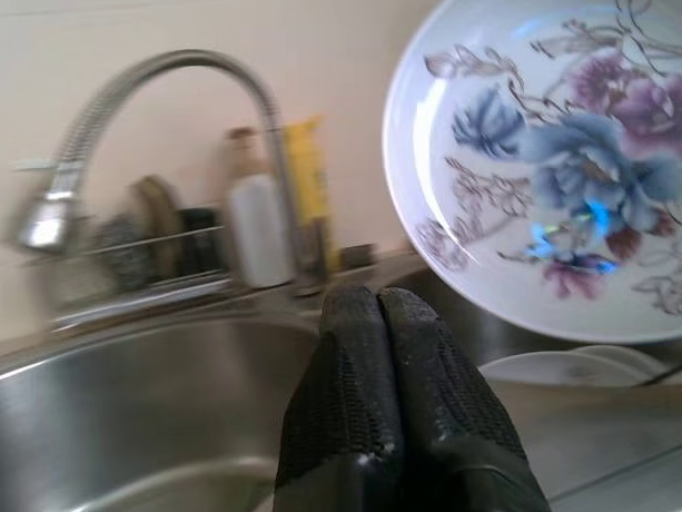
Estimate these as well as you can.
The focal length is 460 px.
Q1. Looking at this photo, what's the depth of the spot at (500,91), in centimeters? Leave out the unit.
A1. 25.1

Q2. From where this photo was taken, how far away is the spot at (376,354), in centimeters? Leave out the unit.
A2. 6.9

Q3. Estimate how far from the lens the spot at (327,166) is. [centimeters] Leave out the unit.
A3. 59.2

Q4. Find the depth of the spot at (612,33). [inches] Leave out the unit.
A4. 9.1

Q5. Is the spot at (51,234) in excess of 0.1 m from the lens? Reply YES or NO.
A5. YES.

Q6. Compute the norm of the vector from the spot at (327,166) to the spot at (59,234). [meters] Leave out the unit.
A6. 0.356

